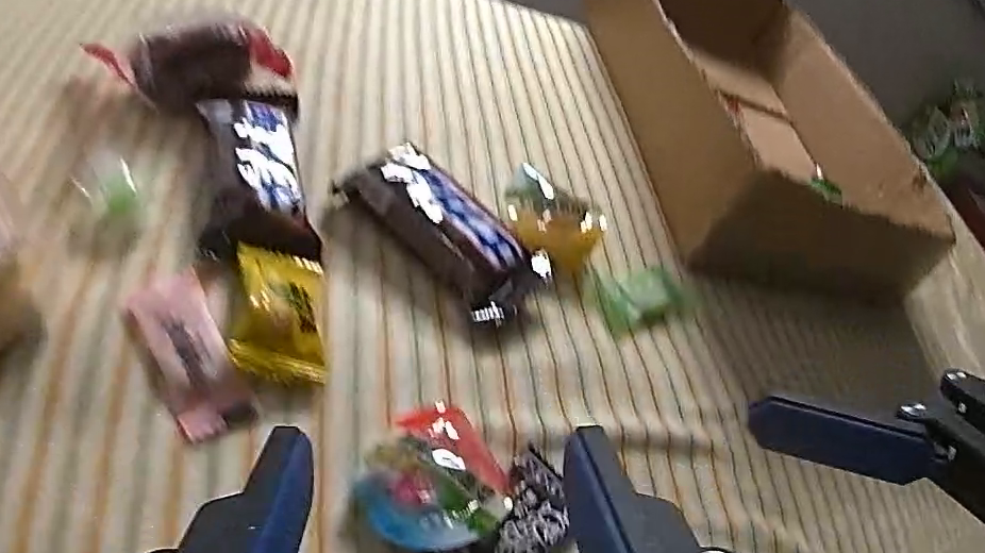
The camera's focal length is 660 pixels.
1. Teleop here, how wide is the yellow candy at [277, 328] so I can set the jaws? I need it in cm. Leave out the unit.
2.4
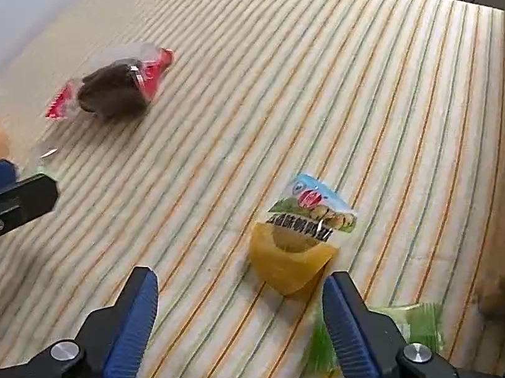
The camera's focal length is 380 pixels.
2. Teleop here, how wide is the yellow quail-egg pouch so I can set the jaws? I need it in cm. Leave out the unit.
4.2
